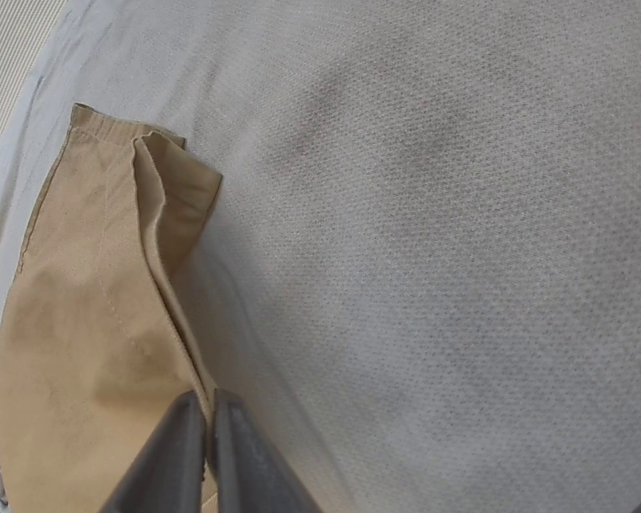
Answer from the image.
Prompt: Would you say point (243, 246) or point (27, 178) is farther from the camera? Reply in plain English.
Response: The farther one is point (27, 178).

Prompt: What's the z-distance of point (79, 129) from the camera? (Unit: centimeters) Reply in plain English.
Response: Point (79, 129) sits about 27.5 cm away.

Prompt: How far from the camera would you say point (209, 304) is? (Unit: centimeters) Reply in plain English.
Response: Point (209, 304) sits about 15.5 cm away.

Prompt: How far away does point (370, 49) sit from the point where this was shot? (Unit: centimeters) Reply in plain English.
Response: 12.6 cm from the camera.

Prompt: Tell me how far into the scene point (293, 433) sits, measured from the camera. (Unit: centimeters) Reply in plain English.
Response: Roughly 12.5 cm from the viewpoint.

